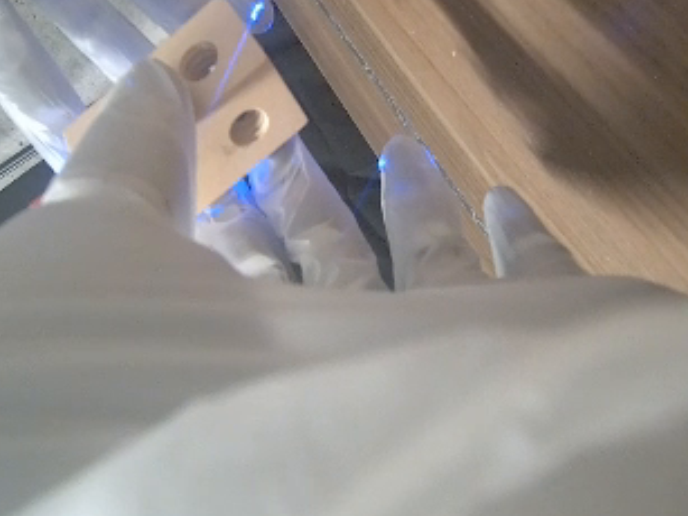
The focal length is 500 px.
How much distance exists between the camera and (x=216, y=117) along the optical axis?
0.447ft

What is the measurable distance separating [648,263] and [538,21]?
3.22 inches

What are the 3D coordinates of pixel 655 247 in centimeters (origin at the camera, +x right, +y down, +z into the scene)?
(9.8, -0.3, 15.7)

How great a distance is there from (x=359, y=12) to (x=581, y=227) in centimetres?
21.6

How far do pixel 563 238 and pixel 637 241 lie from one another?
0.06m

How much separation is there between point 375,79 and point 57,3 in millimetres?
266

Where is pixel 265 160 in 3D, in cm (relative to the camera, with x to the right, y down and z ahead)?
(-2.3, -2.6, 14.6)

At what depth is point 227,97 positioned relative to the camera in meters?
0.14

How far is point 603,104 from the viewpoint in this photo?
0.14 metres

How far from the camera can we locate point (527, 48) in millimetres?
162

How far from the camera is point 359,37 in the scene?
37.8 centimetres

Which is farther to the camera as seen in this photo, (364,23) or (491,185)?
(364,23)

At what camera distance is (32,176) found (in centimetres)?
87.2

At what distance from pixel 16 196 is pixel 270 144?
90.7cm

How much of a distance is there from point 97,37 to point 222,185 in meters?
0.09

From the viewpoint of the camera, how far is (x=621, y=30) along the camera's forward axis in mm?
117

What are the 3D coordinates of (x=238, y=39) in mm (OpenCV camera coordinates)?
(-28, -54, 134)

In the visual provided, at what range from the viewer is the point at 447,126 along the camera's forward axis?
0.30 m

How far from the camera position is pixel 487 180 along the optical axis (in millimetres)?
280
